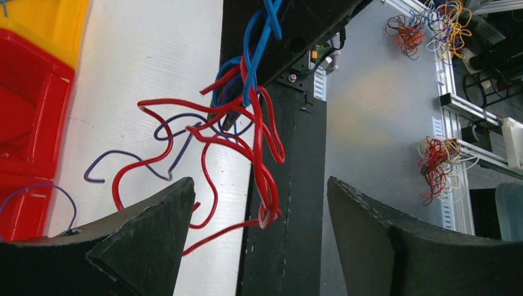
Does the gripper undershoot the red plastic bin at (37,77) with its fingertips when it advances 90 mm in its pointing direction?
Yes.

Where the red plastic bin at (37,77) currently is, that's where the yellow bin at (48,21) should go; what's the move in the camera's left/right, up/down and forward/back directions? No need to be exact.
Left: 7 mm / down: 61 mm / back: 5 mm.

